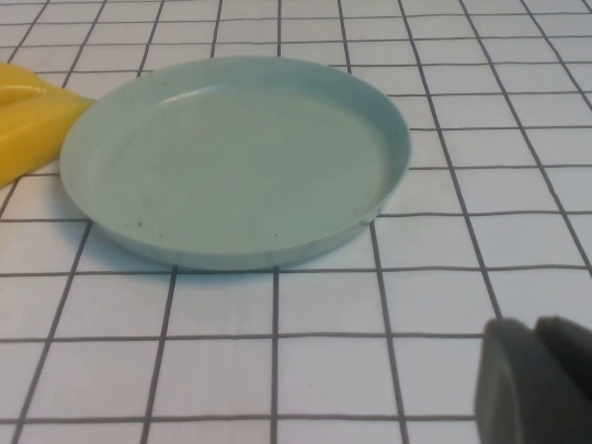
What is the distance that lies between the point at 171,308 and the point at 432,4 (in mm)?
381

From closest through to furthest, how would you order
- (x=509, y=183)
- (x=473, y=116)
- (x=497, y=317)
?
(x=497, y=317) → (x=509, y=183) → (x=473, y=116)

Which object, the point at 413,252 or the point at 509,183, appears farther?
the point at 509,183

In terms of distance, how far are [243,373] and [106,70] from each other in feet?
0.964

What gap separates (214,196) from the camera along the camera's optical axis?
0.367 metres

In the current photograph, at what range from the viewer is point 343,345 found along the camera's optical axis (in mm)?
289

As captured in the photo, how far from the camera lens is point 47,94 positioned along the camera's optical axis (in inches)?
15.92

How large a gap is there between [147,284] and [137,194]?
6.9cm

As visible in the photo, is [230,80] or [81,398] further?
[230,80]

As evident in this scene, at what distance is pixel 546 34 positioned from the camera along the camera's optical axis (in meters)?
0.519

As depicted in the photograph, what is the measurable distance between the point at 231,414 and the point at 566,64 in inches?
14.26

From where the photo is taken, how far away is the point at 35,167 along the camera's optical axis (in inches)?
15.29

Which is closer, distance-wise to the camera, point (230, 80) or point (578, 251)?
point (578, 251)

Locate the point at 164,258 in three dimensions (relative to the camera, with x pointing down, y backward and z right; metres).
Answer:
(0.018, -0.320, -0.063)

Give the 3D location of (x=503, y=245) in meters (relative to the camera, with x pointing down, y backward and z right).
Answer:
(0.012, -0.338, 0.104)

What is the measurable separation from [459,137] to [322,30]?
6.84 inches

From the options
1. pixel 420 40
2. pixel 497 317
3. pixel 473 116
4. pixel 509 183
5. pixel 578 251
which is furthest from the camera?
pixel 420 40

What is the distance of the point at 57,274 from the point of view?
32.6 centimetres

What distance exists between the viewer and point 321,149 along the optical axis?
401 millimetres

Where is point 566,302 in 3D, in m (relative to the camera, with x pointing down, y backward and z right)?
(0.037, -0.307, 0.123)

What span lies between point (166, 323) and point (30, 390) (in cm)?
6.2

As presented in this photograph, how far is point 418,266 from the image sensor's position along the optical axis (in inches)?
12.84

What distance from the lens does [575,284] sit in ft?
1.036
